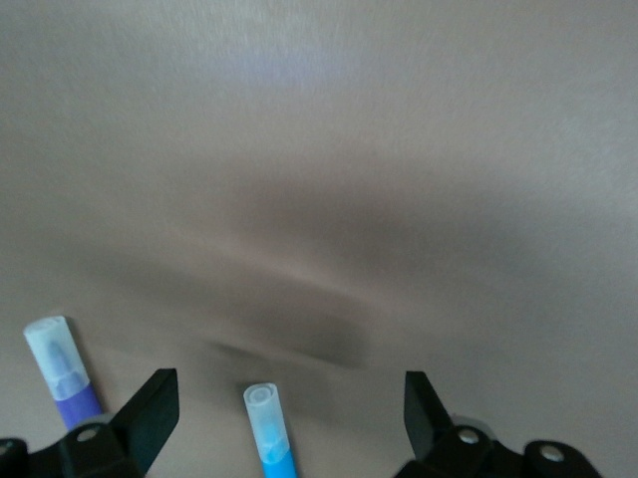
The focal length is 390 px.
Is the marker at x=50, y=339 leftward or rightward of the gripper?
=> left
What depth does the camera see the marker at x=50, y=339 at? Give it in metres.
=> 0.168 m
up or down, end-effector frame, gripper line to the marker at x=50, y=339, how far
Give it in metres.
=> up by 0.016 m
